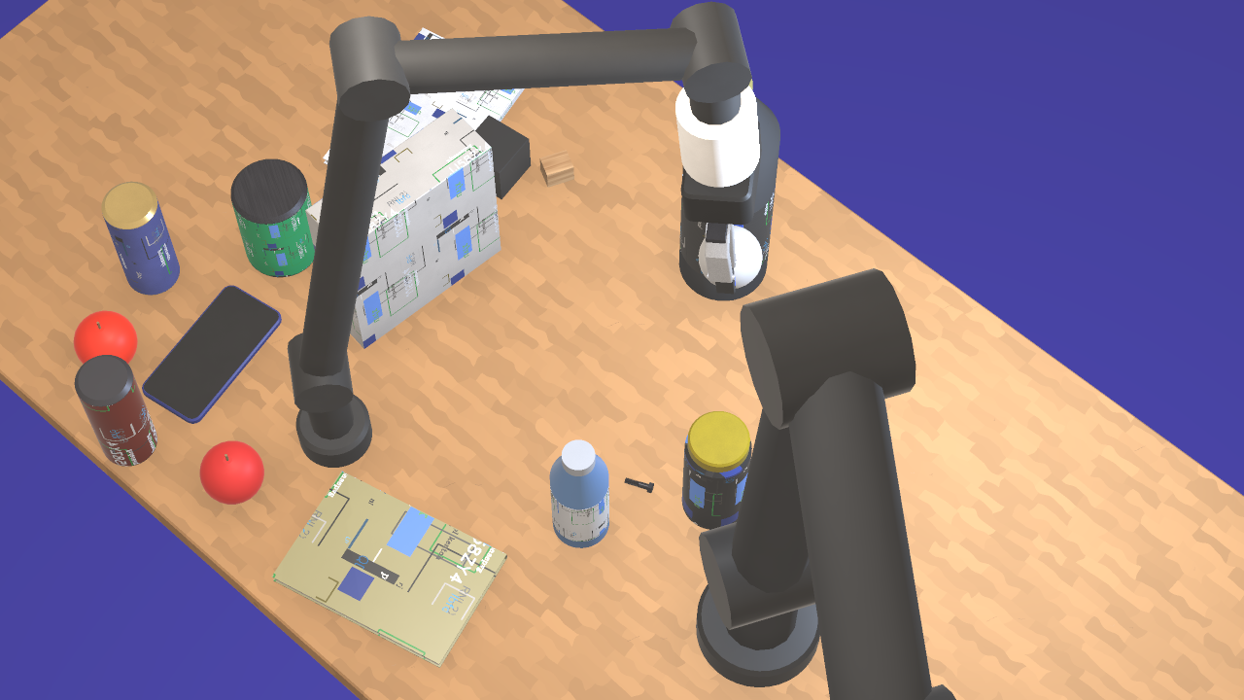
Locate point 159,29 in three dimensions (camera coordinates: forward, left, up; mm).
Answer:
(2464, 489, 339)

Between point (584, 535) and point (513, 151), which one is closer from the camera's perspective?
point (584, 535)

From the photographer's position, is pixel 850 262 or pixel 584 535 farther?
pixel 850 262

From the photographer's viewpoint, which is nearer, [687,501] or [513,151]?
[687,501]

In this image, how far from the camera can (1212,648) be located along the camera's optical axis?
2131mm

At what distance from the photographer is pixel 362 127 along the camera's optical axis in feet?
5.771

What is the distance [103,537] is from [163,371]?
843 millimetres

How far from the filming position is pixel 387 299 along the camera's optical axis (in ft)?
7.350

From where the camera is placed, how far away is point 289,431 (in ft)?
7.344

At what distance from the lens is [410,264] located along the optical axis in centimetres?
222.3

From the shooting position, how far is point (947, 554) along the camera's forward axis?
2.176 m

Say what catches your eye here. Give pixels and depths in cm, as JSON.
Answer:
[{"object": "bottle", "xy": [579, 496], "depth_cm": 208.7}]

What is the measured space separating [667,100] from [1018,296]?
0.952m

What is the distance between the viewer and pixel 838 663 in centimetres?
149.1

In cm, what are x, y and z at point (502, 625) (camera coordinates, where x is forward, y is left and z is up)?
(214.3, 11.0, -25.4)

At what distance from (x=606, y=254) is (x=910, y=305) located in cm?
30.6

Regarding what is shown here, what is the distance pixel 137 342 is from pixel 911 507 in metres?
0.761

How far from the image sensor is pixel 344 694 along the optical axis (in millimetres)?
2936
